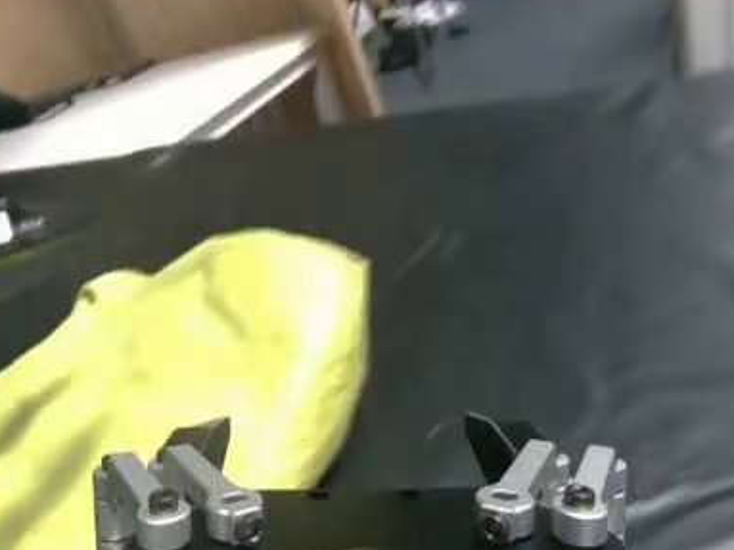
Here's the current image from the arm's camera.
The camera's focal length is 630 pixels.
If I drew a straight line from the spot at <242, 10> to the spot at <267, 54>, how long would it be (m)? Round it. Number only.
0.4
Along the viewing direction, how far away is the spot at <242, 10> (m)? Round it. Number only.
1.6
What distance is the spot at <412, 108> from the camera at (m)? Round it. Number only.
3.2
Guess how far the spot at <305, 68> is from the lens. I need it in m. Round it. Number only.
1.2
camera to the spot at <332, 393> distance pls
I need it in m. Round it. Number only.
0.3
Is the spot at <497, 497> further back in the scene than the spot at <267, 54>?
nope
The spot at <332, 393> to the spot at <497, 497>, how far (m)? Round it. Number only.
0.1
